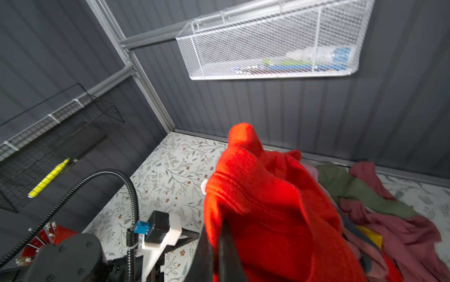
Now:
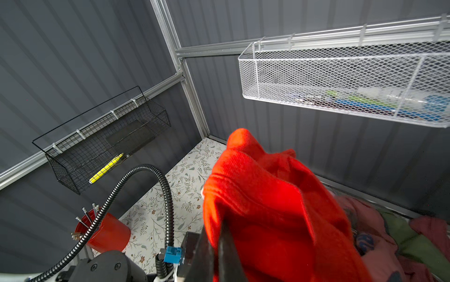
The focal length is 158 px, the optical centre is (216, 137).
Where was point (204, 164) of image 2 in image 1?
[171, 158]
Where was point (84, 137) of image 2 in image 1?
[16, 148]
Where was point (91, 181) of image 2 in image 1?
[30, 195]
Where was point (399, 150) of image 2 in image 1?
[332, 108]
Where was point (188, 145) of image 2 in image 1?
[153, 142]
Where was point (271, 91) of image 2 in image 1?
[214, 68]
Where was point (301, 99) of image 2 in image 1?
[241, 70]
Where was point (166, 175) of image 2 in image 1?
[132, 177]
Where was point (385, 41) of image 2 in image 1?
[299, 5]
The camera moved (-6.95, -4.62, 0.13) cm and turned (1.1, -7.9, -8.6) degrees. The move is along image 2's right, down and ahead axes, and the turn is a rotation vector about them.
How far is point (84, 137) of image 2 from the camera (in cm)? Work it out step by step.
In image 1: (16, 148)
Lens distortion: small
Corrected for the turn = (16, 148) rotated by (-1.1, 7.9, 8.6) degrees = (65, 125)
Parallax in x = 65 − 84 = -19 px
Pixels from centre = 65 − 216 = -151 px
Depth = (focal length × move right − pixels from centre × move ahead) ÷ parallax = (158 × (-6.95) − (-151) × 0.13) ÷ (-19) = (-1098.1 − (-19.63)) ÷ (-19) = -1078.47 ÷ (-19) = 56.8 cm
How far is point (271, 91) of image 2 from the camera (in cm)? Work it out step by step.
In image 1: (214, 68)
Lens distortion: small, but non-square pixels can throw off triangulation
Depth by eye ≈ 41.6 cm
